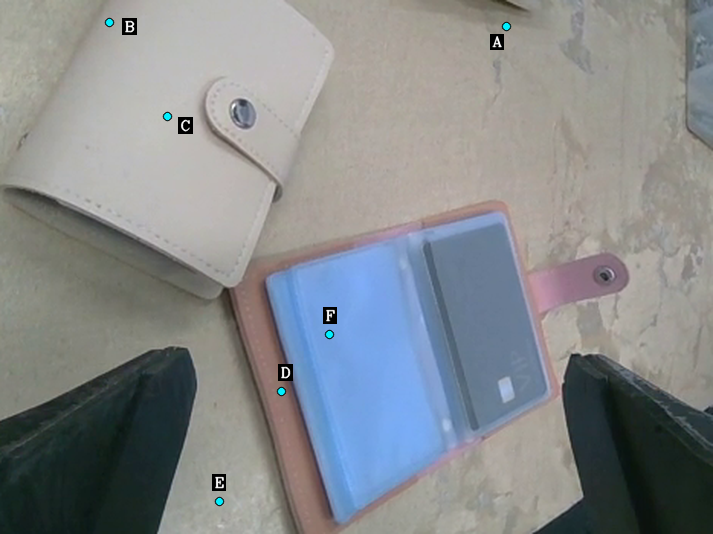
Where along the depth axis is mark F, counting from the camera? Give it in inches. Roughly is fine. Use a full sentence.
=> The picture puts mark F at a depth of 10 inches.
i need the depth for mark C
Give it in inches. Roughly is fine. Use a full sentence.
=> The picture puts mark C at a depth of 8 inches.
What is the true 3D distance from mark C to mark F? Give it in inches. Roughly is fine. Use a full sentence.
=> A straight line from mark C to mark F would be 4 inches long.
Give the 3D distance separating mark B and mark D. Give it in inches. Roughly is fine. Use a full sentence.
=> The estimated distance from mark D to mark B is 5 inches.
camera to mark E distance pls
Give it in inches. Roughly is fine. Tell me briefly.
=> Mark E sits 9 inches from the camera.
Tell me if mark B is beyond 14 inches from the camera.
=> No
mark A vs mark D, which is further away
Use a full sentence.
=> Looking at mark A and mark D, the one further back is mark A.
